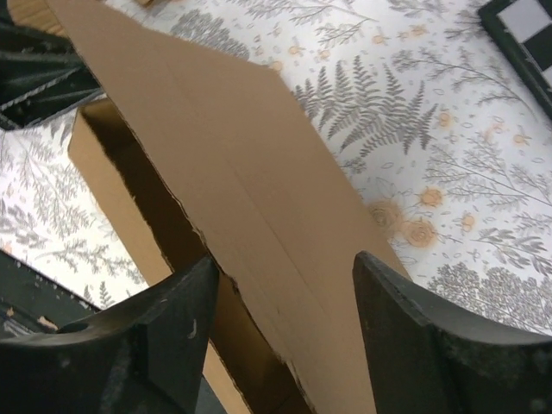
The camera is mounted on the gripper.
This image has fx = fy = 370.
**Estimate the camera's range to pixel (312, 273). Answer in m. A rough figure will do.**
0.18

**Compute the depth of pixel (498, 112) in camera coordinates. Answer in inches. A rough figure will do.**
15

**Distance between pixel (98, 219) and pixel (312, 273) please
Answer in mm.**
315

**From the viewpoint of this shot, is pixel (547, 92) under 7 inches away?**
nope

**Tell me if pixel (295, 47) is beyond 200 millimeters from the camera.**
yep

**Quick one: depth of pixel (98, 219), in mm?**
414

